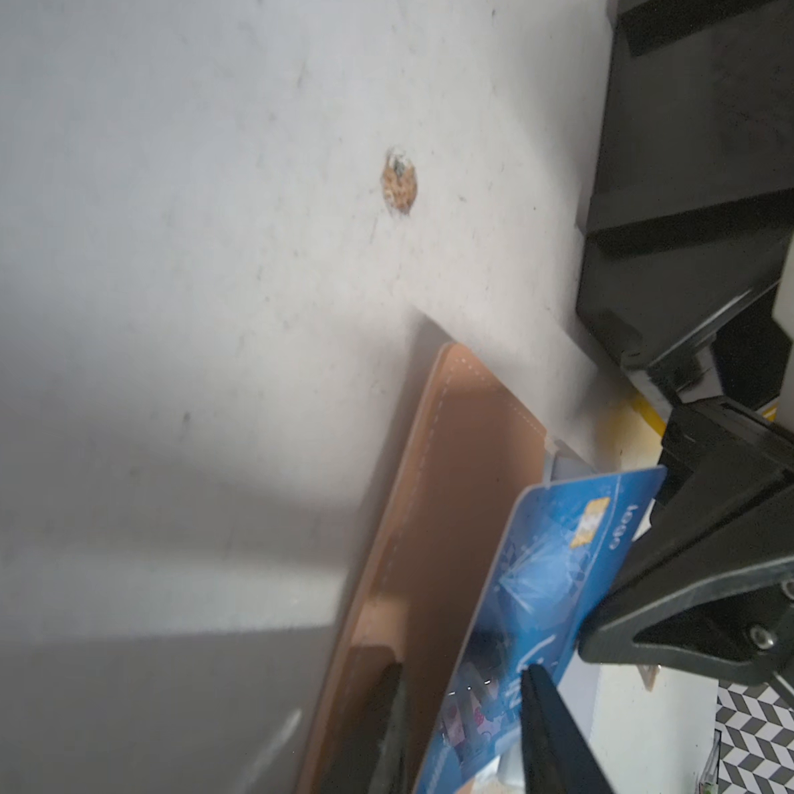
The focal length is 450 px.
the blue VIP card near (573, 522) distance (gripper tips) (inches)	1.7
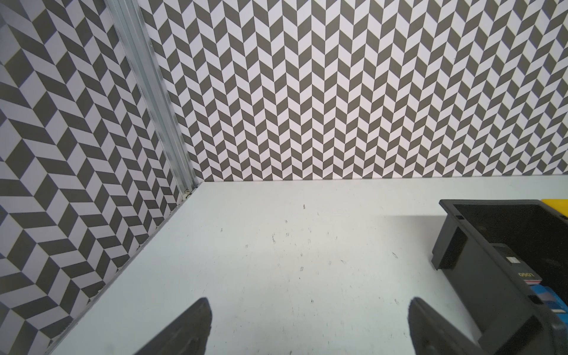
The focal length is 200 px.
the black bin near (519, 326) distance (gripper tips) (inches)	7.3
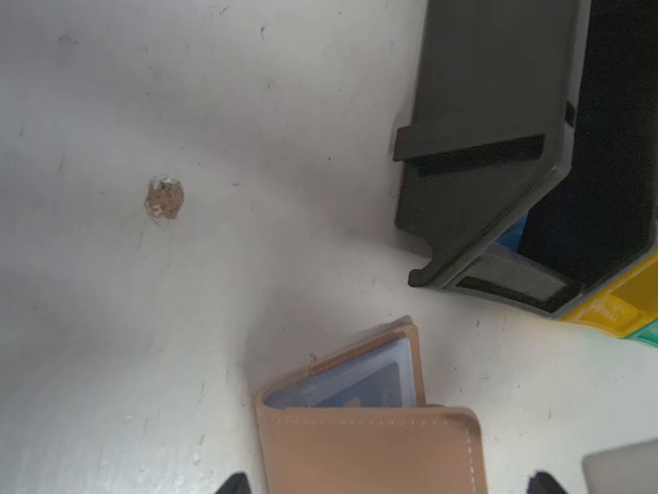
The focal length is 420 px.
the black bin near (532, 136) distance (gripper tips) (inches)	4.4
